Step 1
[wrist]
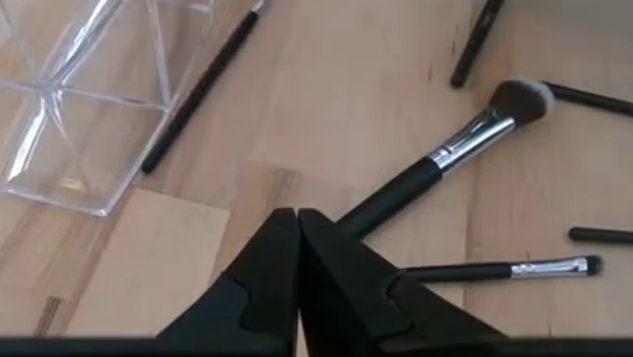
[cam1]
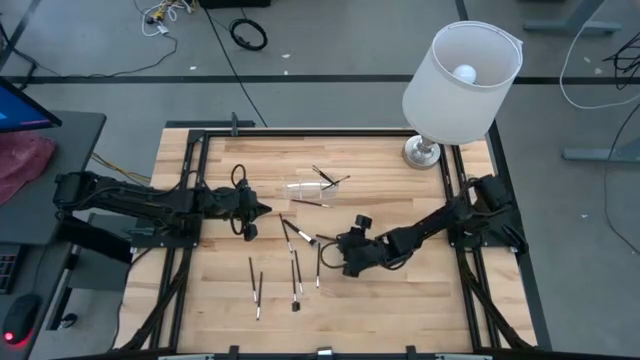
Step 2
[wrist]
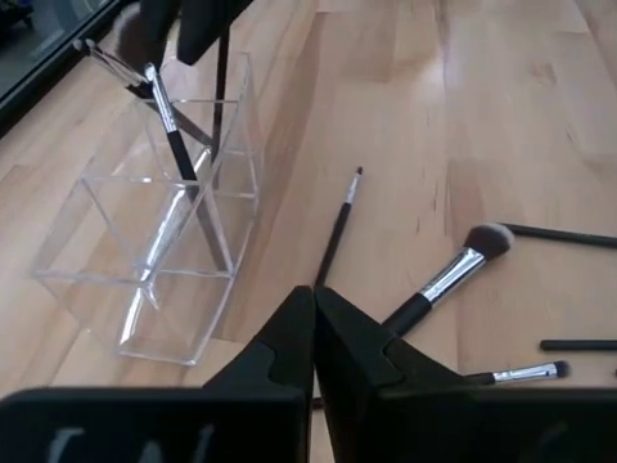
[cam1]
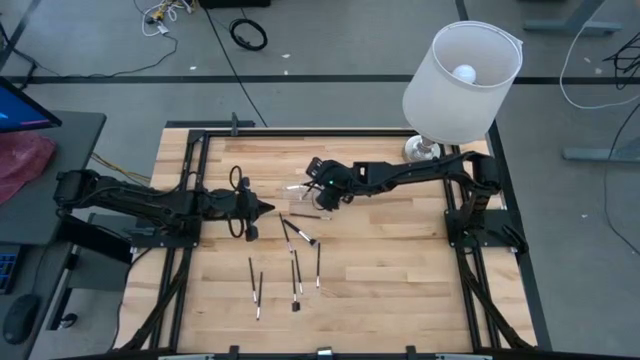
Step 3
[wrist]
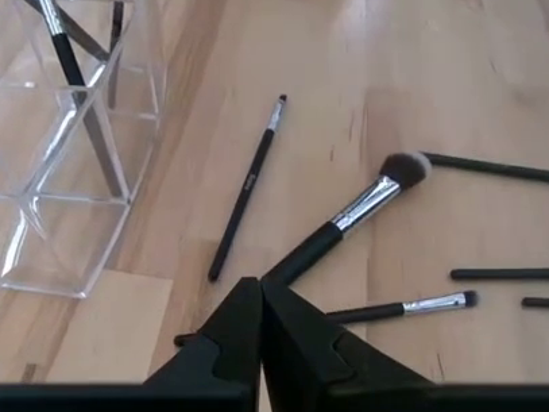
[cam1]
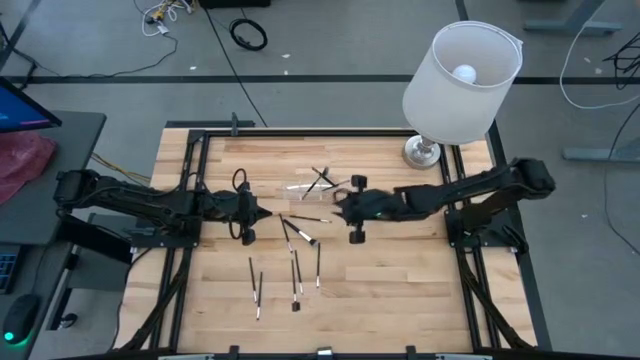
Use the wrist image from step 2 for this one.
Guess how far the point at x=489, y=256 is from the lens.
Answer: Maybe 240 mm.
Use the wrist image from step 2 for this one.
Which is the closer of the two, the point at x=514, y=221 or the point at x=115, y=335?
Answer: Going with the point at x=115, y=335.
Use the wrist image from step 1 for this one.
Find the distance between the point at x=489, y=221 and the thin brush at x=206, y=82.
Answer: 135 mm
